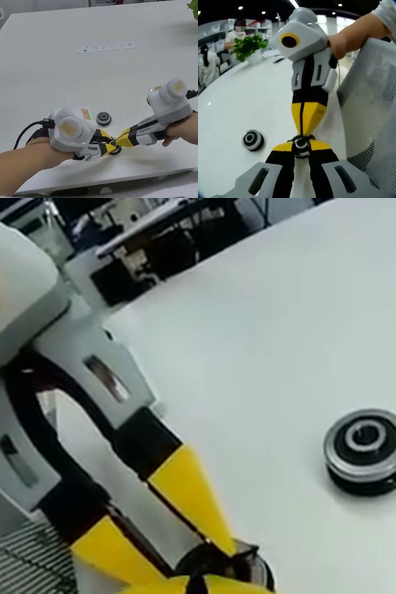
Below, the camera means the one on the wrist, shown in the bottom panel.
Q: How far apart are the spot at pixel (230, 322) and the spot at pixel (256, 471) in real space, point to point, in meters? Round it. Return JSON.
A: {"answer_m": 0.20}
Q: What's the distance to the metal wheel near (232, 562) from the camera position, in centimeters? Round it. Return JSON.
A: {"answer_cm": 13}
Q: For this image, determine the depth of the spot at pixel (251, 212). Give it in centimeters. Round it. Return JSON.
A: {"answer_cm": 211}
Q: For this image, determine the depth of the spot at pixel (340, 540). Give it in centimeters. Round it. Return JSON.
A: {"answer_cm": 13}
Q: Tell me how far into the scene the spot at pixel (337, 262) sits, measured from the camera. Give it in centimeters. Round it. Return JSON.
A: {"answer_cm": 36}
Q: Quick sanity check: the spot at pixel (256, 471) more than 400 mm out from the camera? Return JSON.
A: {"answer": false}
